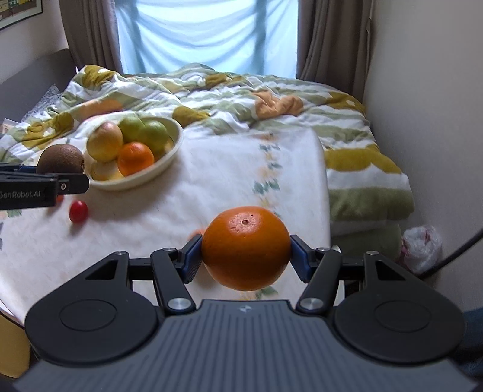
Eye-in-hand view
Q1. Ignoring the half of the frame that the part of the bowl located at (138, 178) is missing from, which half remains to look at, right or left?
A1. Left

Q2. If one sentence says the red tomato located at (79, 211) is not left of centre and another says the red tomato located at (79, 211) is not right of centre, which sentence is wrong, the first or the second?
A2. The first

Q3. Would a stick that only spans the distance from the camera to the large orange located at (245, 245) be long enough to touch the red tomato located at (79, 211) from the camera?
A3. No

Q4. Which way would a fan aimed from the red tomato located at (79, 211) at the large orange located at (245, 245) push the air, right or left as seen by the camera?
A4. Right

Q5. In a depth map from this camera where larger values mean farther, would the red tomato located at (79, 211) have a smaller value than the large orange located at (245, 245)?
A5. No

